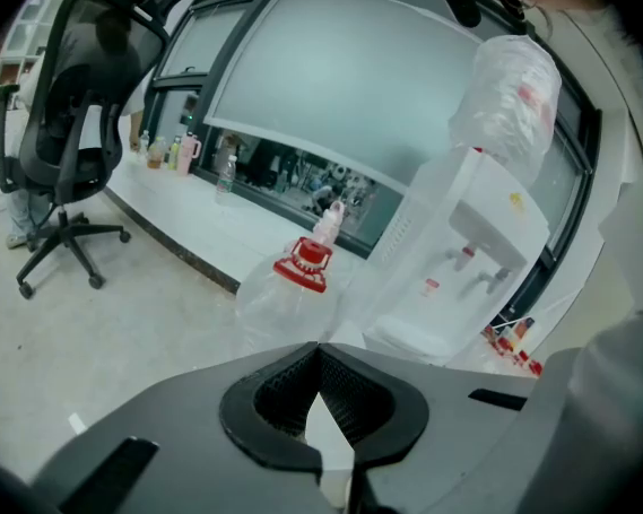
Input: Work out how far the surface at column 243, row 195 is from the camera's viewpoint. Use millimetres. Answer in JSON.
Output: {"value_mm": 909}
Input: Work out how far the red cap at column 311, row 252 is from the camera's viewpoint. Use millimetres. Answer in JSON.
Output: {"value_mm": 363}
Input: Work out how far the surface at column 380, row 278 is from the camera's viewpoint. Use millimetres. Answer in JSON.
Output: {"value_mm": 382}
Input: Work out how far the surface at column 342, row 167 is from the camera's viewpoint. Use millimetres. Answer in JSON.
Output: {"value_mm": 855}
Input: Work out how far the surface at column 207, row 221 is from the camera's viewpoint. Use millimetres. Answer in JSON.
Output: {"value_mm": 676}
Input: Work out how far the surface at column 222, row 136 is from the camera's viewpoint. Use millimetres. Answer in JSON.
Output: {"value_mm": 929}
